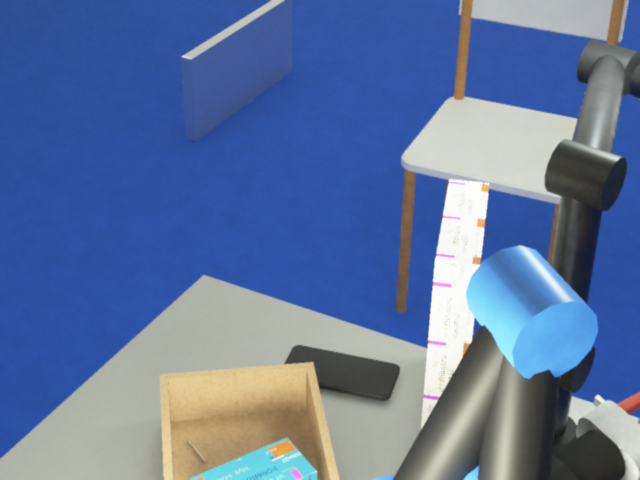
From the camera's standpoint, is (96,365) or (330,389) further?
(96,365)

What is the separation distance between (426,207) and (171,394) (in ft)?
6.853

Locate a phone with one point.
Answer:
[348,372]

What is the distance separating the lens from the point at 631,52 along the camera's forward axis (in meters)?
1.536

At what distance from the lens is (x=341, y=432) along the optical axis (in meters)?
1.470

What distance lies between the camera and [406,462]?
1101 millimetres

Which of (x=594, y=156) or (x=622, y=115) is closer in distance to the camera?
(x=594, y=156)

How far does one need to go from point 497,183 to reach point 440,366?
136.0 cm

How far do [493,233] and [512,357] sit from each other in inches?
93.32

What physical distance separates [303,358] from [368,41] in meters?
3.123

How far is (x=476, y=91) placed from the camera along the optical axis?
416.3 cm

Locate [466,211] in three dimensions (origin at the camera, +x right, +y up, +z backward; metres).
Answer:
(0.180, 0.035, -1.380)

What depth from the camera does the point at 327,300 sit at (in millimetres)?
3036

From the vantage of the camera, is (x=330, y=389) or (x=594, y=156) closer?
(x=594, y=156)

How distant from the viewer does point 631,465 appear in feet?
3.598

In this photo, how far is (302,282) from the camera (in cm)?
310.5

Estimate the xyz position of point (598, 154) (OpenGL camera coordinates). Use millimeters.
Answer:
(298, 92, -1202)

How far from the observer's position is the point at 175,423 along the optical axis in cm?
147.5
